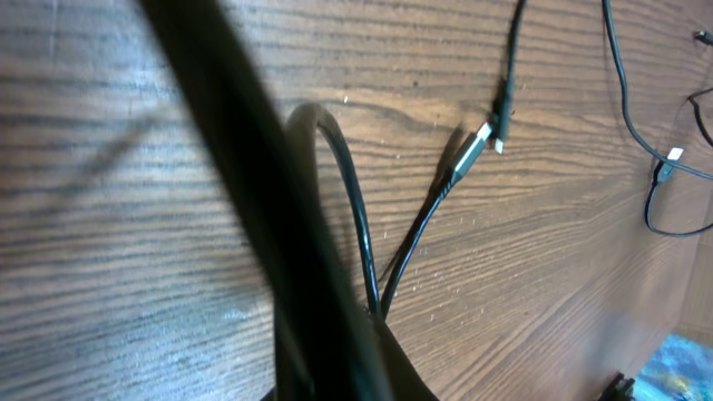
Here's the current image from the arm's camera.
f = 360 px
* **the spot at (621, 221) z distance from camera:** 398 mm
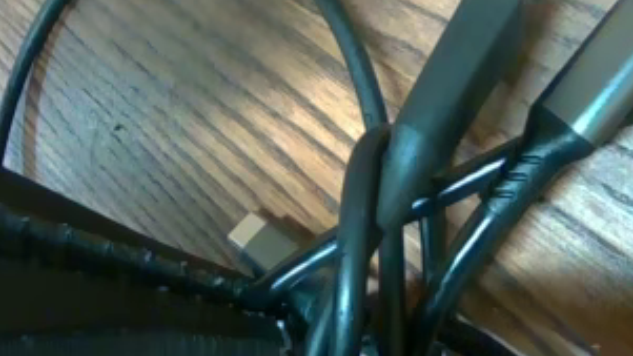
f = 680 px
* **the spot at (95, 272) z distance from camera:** 108 mm
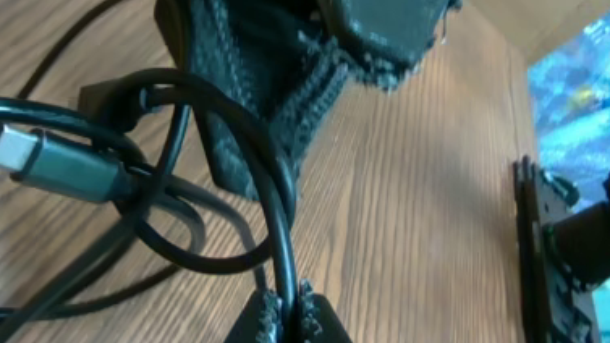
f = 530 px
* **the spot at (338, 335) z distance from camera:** 75 mm
